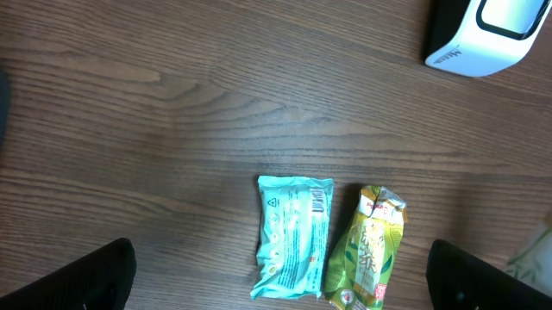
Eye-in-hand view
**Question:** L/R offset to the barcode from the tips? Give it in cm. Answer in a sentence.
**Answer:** My estimate is 4.2 centimeters to the right.

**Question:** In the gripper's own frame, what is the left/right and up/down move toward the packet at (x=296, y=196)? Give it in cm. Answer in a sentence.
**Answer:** The gripper should go 1.9 centimeters to the right and 9.2 centimeters down.

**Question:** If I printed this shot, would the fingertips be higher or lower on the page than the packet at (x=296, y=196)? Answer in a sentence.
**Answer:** The fingertips are lower in the shot.

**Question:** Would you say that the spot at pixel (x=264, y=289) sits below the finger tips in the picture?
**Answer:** Yes.

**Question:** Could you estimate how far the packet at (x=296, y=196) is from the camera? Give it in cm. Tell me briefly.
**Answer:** Roughly 28.9 centimeters.

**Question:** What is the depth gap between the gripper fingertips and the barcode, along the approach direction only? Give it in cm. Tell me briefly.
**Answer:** Estimated 17.8 centimeters.

